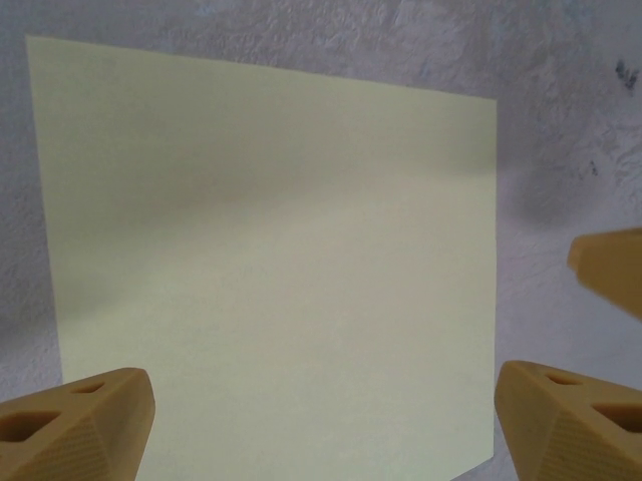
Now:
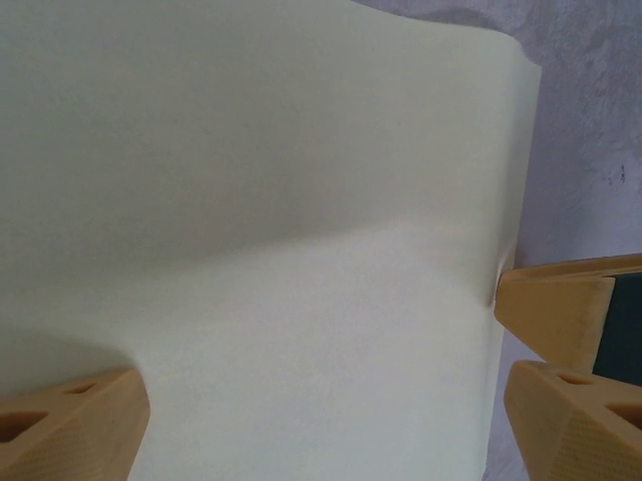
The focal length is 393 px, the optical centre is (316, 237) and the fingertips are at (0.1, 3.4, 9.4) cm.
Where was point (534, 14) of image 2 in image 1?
[470, 47]
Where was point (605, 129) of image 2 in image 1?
[564, 131]
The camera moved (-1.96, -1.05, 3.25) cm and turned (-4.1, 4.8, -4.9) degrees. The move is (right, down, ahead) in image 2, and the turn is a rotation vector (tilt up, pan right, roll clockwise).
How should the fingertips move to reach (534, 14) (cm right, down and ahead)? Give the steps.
Same point in image 1: (470, 47)
Lens distortion: small
Without the rotation = (470, 47) rotated by (4.1, -4.8, 4.9) degrees = (455, 30)
Disparity in x = 455 - 534 = -79 px
Pixels from centre = 455 - 316 = 139 px
Depth = (focal length · move right - pixels from centre · move ahead) / disparity = (393 · (-1.96) - 139 · 3.25) / (-79) = (-770.28 - 451.75) / (-79) = -1222.03 / (-79) = 15.5 cm
Right of the camera ≈ 8.8 cm
Down from the camera ≈ -9.0 cm
From the fingertips = (right, down, depth) - fingertips = (8.8, -9.0, 15.5) - (0.1, 3.4, 9.4) = (8.7, -12.4, 6.1) cm
Between the fingers? no
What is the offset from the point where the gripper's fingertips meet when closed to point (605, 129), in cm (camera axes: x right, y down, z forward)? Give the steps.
Same point in image 1: (564, 131)
Lens distortion: small
Without the rotation = (564, 131) rotated by (4.1, -4.8, 4.9) degrees = (533, 126)
Disparity in x = 533 - 605 = -72 px
Pixels from centre = 533 - 316 = 217 px
Depth = (focal length · move right - pixels from centre · move ahead) / disparity = (393 · (-1.96) - 217 · 3.25) / (-72) = (-770.28 - 705.25) / (-72) = -1475.53 / (-72) = 20.5 cm
Right of the camera ≈ 15.3 cm
Down from the camera ≈ -5.8 cm
From the fingertips = (right, down, depth) - fingertips = (15.3, -5.8, 20.5) - (0.1, 3.4, 9.4) = (15.2, -9.2, 11.1) cm
Between the fingers? no
